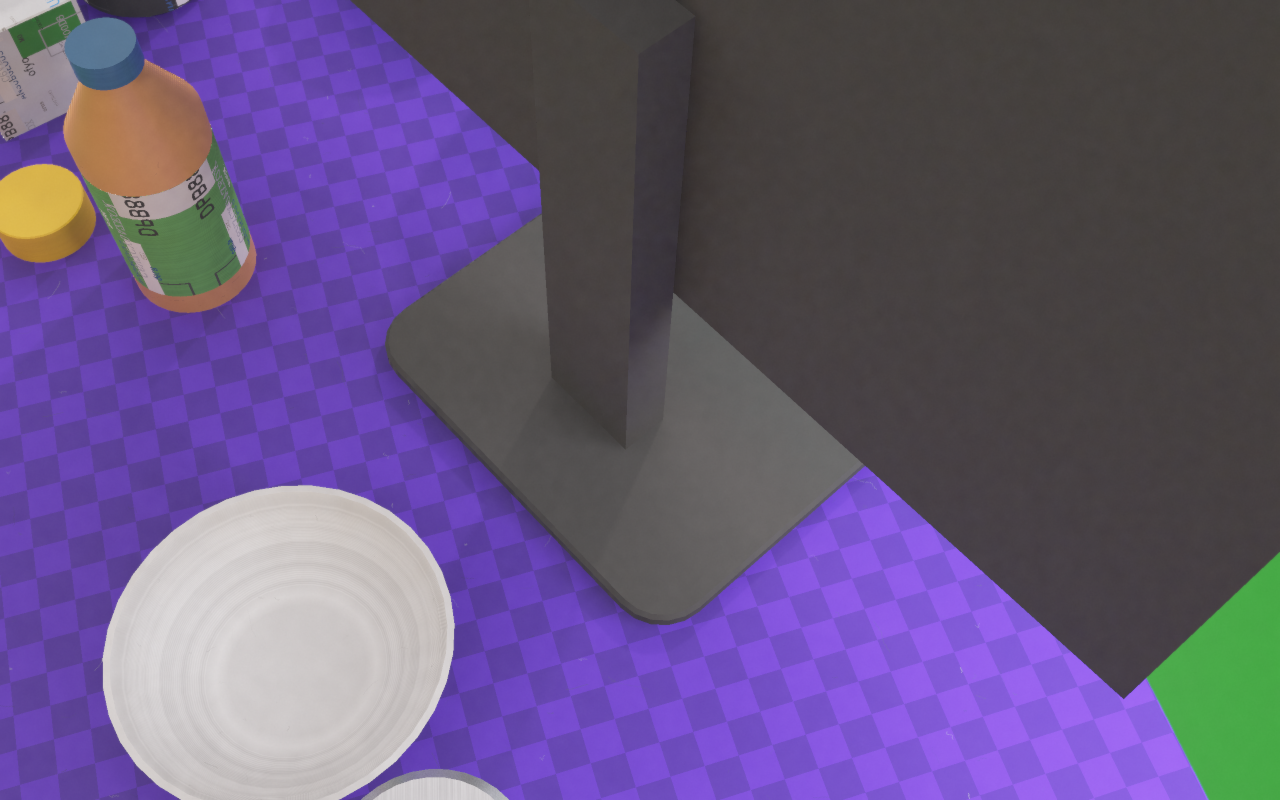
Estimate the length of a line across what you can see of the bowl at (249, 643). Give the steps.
Real span ≈ 14.7 cm
Endpoints: (105, 643), (453, 643)
Apparent span = 453 − 105 = 348 px
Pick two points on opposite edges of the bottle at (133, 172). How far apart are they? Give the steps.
Real span ≈ 6.2 cm
Endpoints: (91, 194), (213, 133)
Apparent span = √((213 − 91)² + (194 − 133)²) = 136 px
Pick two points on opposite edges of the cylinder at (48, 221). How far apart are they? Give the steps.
Real span ≈ 5.3 cm
Endpoints: (48, 164), (48, 261)
Apparent span = 261 − 164 = 97 px
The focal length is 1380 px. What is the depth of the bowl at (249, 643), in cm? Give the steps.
Depth = focal length × real span / apparent span = 1380 × 14.7 / 348 = 58.3 cm
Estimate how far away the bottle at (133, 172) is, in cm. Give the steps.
Depth = focal length × real span / apparent span = 1380 × 6.2 / 136 = 62.9 cm
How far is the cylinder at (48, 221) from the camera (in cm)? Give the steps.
Depth = focal length × real span / apparent span = 1380 × 5.3 / 97 = 75.4 cm
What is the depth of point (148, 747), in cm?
57.5
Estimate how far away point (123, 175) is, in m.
0.622
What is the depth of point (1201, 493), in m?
0.400
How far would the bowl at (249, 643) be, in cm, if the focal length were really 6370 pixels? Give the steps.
Depth = focal length × real span / apparent span = 6370 × 14.7 / 348 = 269.1 cm
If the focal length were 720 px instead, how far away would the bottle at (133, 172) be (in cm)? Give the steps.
Depth = focal length × real span / apparent span = 720 × 6.2 / 136 = 32.8 cm
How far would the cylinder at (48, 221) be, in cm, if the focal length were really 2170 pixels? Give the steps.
Depth = focal length × real span / apparent span = 2170 × 5.3 / 97 = 118.6 cm
